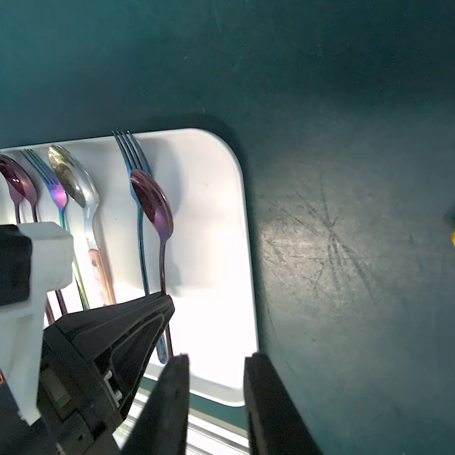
Using the camera on my hand, how far up or down is the tray near (191, 160) from where I point? No need to be exact. Say it as you would aloud. up two centimetres
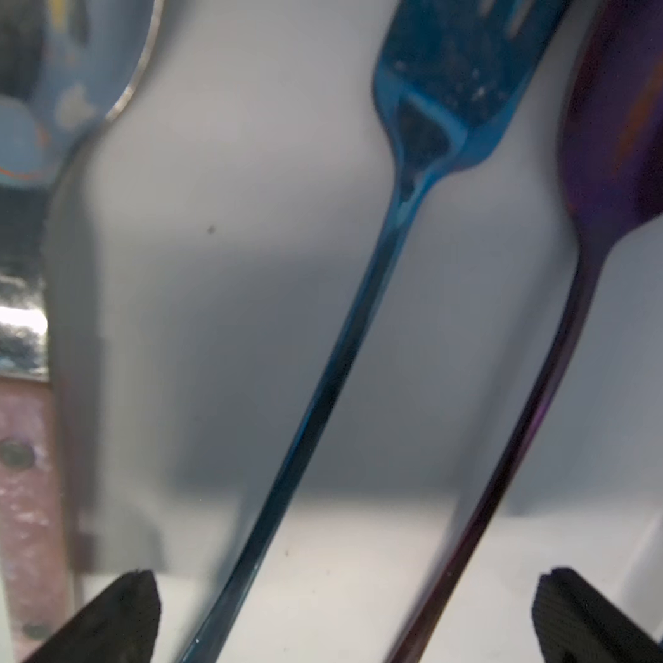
Using the camera on my hand, how far up or down is the tray near (218, 215) from where I point? No need to be exact. Say it as you would aloud. up eight centimetres
